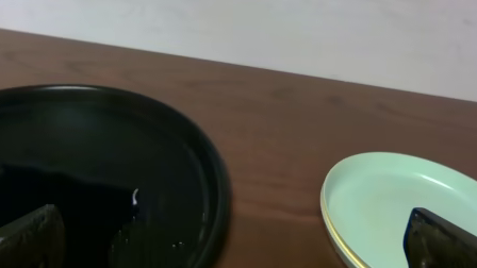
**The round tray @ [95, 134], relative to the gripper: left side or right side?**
Left.

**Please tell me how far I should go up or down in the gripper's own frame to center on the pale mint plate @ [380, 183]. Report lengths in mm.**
Down by 151 mm.

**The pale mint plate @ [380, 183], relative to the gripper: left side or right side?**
Right.

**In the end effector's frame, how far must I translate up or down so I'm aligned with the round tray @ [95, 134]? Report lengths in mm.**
Down by 118 mm.

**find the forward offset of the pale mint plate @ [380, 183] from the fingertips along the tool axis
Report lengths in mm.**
Approx. 232 mm.

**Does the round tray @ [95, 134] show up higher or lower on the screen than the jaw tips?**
Higher.

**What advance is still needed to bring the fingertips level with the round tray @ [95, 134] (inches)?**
Approx. 10.9 in.

